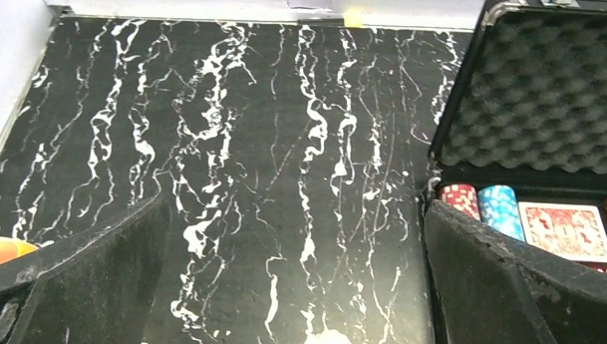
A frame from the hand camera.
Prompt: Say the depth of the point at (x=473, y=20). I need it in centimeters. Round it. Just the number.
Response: 67

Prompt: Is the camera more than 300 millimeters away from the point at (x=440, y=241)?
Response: no

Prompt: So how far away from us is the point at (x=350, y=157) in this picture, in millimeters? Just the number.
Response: 541

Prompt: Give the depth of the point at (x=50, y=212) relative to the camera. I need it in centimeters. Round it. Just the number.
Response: 49

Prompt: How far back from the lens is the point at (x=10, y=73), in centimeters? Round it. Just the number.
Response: 58

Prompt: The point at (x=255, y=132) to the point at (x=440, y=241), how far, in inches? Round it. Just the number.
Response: 17

